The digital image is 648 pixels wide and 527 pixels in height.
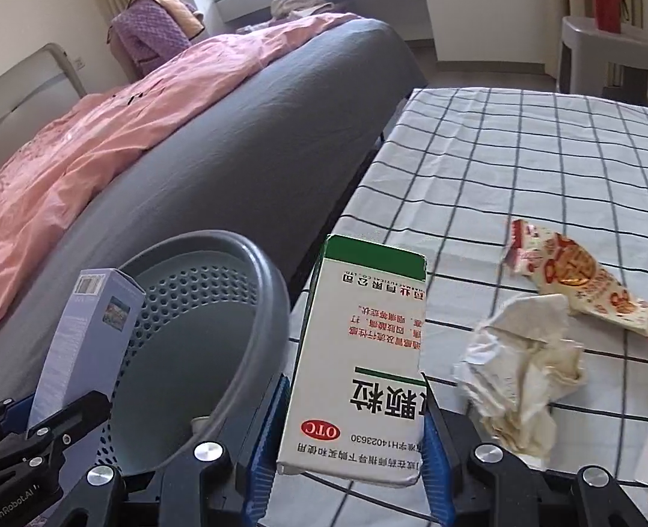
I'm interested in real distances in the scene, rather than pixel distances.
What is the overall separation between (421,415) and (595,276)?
0.586 feet

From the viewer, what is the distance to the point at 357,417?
3.59 inches

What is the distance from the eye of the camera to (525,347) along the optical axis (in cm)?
16.1

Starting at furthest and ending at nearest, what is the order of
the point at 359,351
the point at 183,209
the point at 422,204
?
the point at 183,209, the point at 422,204, the point at 359,351

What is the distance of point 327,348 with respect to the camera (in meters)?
0.10

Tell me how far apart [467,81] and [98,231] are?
1720 mm

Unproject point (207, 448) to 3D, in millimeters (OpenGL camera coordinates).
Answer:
(-28, -42, -75)

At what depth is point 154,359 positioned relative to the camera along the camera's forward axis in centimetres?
40.4

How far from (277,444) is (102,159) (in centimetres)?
56.4

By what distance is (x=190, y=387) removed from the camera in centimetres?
44.5

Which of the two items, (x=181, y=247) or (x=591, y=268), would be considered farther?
(x=181, y=247)

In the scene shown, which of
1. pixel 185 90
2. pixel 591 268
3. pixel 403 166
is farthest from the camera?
pixel 185 90

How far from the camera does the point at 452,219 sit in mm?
288

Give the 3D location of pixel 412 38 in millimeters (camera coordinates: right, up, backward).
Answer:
(527, 1435, -1981)

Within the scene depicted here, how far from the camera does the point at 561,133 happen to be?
1.106ft

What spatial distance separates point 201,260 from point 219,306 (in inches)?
2.62

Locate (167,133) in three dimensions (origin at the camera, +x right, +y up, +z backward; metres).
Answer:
(-0.267, 0.222, -0.561)

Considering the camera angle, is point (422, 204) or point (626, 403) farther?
point (422, 204)

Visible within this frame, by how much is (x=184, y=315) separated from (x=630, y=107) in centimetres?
64.8

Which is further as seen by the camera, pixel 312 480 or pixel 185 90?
pixel 185 90

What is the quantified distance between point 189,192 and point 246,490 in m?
0.46

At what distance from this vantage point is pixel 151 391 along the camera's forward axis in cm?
39.9

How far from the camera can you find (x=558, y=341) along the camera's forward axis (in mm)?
154
